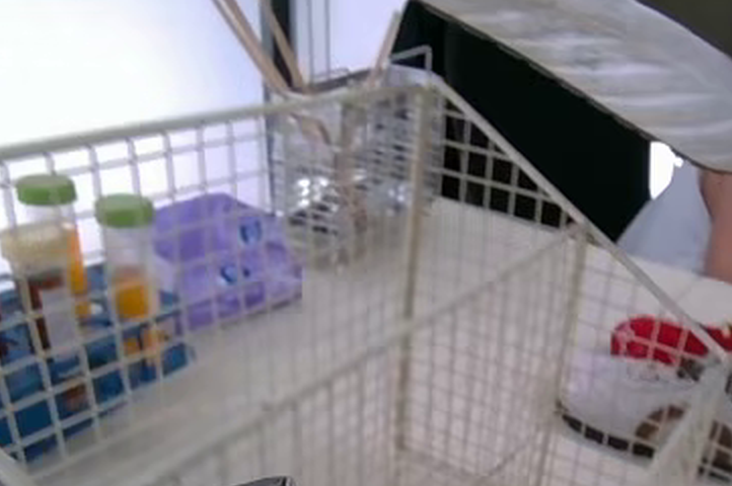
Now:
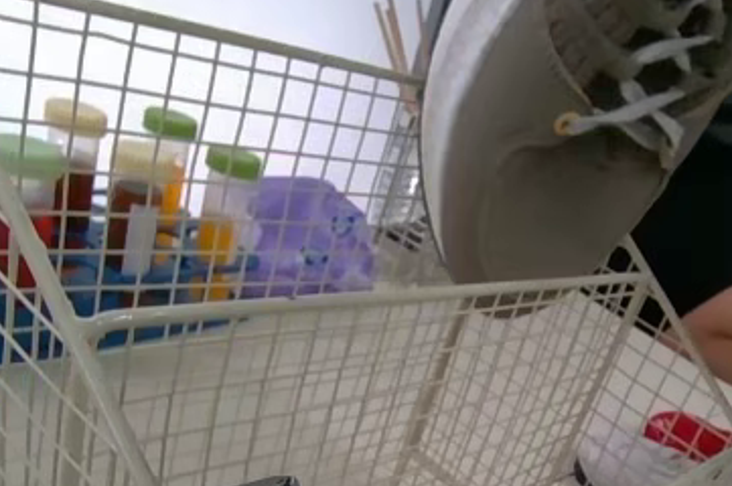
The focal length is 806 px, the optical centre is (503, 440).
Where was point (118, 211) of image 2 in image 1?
[35, 309]
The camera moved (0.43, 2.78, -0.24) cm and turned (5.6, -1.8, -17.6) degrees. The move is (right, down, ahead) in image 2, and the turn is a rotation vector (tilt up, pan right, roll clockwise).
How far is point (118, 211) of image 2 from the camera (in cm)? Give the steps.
Match in image 1: (35, 309)
Lens distortion: too large to triangulate
Depth by eye ~ 45.6 cm
